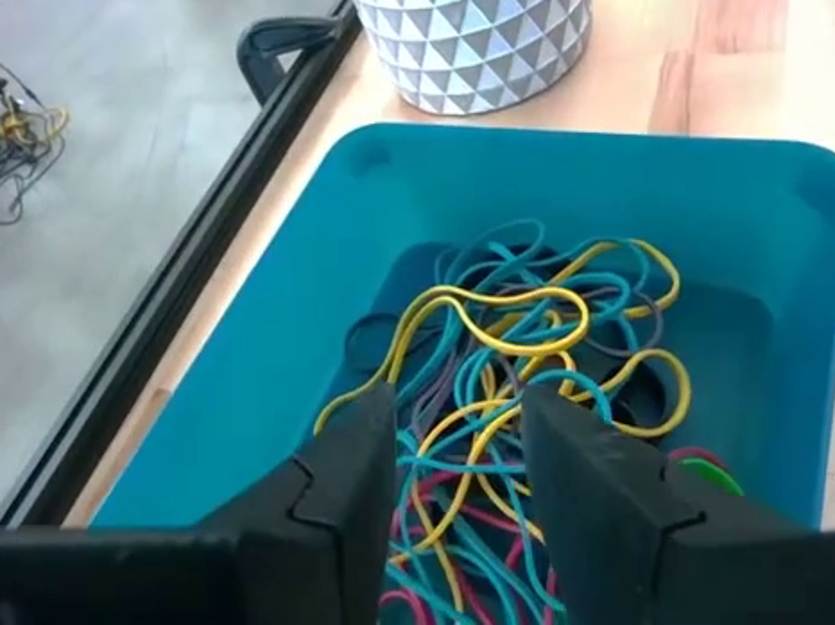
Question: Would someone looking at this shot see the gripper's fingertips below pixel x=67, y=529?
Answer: no

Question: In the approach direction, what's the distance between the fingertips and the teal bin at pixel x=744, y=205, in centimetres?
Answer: around 9.9 centimetres

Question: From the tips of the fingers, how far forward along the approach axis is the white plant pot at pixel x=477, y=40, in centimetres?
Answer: around 22.4 centimetres

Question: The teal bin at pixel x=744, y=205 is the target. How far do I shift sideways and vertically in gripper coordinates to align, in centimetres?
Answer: 10.3 centimetres right / 2.2 centimetres up

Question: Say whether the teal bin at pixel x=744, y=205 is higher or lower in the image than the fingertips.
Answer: higher

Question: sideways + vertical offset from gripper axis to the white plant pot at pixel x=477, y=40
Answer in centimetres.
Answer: 2.4 centimetres right / 8.3 centimetres up

